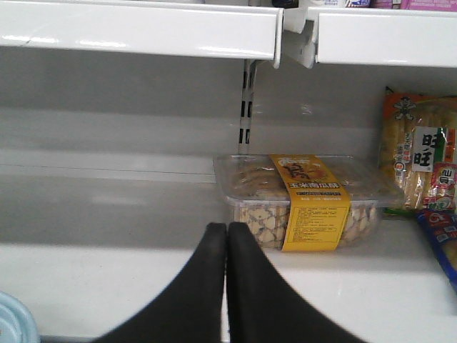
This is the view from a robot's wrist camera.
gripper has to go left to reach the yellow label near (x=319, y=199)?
No

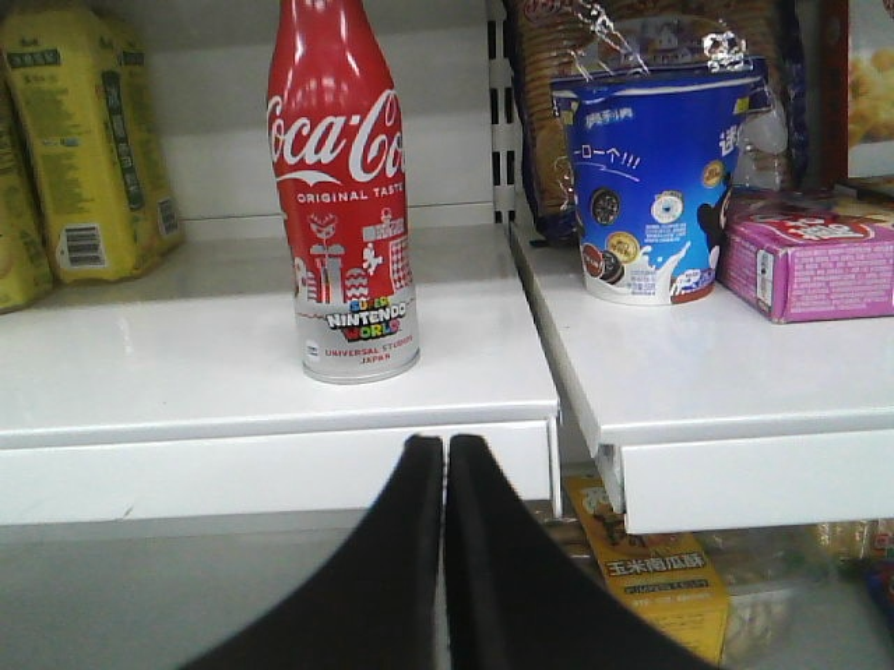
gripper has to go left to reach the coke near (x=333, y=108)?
Yes

